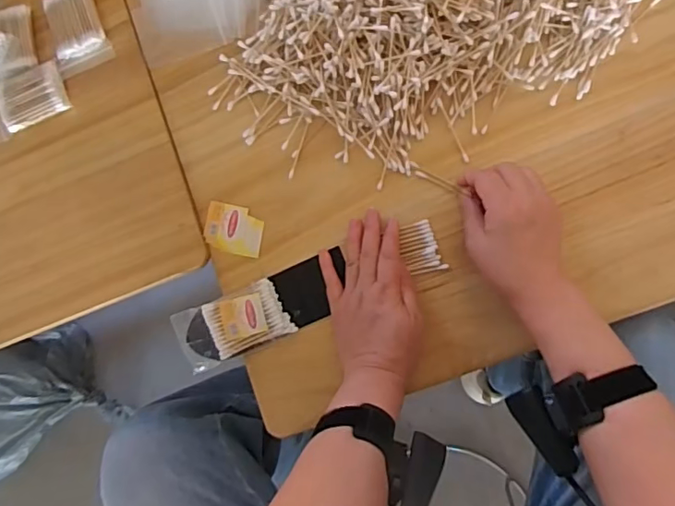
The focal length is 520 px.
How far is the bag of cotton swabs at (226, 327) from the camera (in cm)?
53.5
